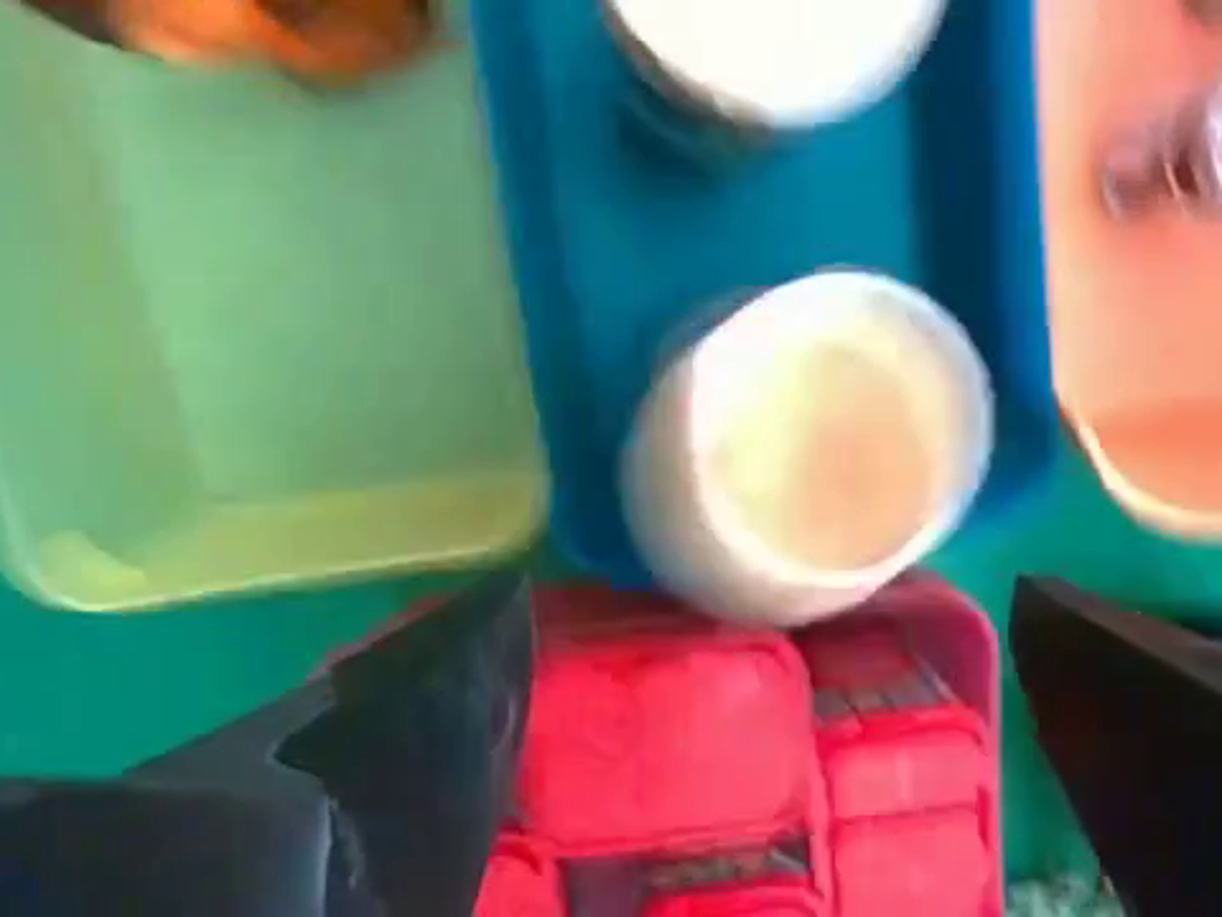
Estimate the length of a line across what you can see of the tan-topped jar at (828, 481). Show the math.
True span ≈ 5.6 cm
Edges: (719, 318), (893, 579)
Span in the image = √((893 - 719)² + (579 - 318)²) = 314 px
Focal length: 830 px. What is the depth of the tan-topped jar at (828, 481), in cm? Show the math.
Depth = focal length × true span / span in the image = 830 × 5.6 / 314 = 14.8 cm
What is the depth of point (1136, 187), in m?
0.25
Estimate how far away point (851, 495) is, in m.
0.15
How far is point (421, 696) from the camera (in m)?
0.07
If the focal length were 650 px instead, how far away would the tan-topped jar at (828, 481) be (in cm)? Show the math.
Depth = focal length × true span / span in the image = 650 × 5.6 / 314 = 11.6 cm
